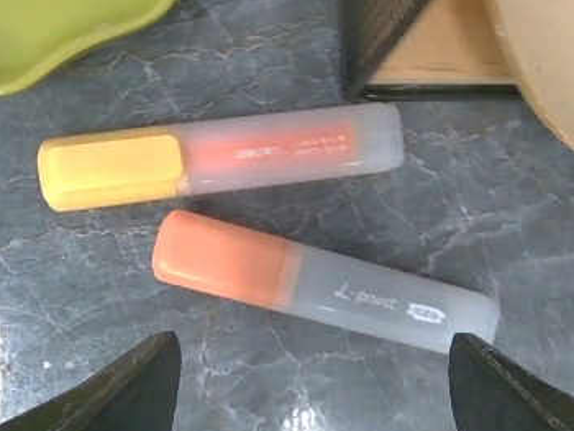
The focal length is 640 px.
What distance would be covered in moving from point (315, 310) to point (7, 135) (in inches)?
4.58

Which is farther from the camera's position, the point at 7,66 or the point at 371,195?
the point at 371,195

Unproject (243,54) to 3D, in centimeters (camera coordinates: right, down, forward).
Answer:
(-1.5, -5.5, 22.5)

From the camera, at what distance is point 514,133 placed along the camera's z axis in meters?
0.233

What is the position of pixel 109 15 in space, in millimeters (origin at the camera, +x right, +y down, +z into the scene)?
(-55, -62, 206)

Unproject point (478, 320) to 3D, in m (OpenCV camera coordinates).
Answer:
(0.065, 0.036, 0.213)

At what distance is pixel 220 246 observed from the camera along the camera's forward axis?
205mm

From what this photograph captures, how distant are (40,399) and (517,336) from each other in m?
0.168

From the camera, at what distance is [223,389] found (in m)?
0.219

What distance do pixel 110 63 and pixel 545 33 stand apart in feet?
0.465

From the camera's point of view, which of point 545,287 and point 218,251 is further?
point 545,287

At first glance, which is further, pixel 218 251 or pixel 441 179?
pixel 441 179

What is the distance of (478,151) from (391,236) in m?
0.045

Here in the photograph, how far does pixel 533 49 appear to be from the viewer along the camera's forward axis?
0.198m

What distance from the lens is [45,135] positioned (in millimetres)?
218

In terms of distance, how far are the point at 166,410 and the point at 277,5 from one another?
147mm

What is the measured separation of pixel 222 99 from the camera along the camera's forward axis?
0.224 metres

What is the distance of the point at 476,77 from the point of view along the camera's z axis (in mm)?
219

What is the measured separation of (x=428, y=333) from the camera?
0.212 metres

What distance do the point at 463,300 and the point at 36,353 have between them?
0.144m

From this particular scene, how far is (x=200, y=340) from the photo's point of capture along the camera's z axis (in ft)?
0.719
